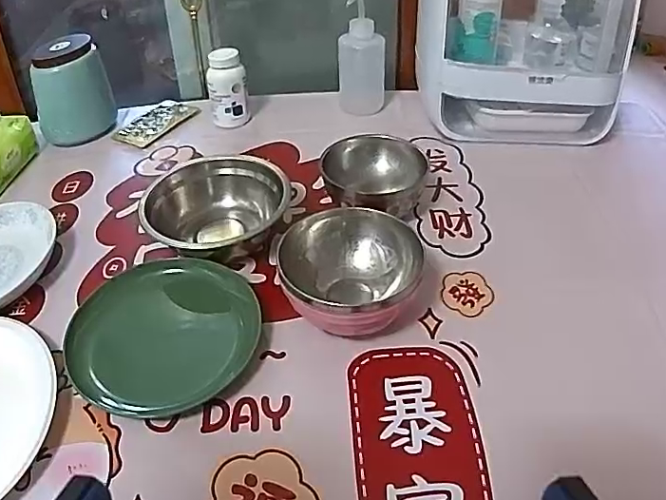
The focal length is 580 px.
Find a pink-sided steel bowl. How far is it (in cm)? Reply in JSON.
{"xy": [352, 270], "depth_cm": 49.6}
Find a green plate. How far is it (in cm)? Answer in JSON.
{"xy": [165, 337], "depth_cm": 49.2}
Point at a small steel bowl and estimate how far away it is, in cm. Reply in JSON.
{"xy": [371, 175], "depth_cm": 59.1}
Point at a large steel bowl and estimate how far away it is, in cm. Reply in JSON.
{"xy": [218, 208], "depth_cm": 59.5}
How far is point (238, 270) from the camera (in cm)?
55.1
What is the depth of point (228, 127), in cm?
73.3
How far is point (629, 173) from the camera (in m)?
0.65
